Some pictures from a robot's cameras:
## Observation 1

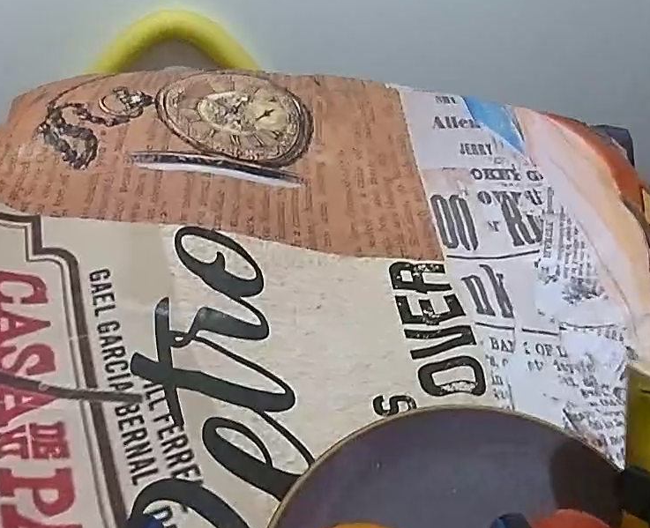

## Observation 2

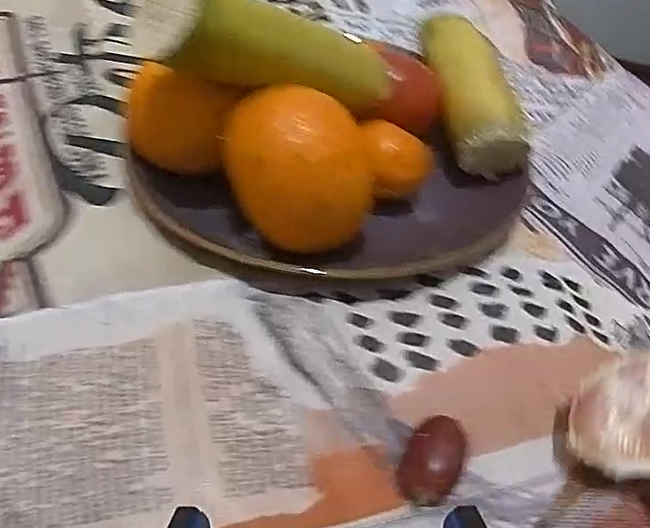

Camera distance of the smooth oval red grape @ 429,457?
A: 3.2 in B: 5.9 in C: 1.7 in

B

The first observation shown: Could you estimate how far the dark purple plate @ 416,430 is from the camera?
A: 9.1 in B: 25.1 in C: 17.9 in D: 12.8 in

A

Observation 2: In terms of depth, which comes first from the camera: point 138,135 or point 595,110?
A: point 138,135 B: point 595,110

A

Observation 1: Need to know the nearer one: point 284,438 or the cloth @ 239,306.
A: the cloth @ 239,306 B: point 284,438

B

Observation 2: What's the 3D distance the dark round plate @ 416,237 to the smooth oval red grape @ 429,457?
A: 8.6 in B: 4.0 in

B

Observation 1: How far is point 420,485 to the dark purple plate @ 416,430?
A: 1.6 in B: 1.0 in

B

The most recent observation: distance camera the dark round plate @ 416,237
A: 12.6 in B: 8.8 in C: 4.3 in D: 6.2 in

B

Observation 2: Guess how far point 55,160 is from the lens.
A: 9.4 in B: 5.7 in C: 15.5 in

A

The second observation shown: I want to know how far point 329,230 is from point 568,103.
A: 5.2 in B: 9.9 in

B

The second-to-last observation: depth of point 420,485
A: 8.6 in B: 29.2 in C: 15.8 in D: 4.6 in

A

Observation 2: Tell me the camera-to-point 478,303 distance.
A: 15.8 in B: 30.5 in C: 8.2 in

C

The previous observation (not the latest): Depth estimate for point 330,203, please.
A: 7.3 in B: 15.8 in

B

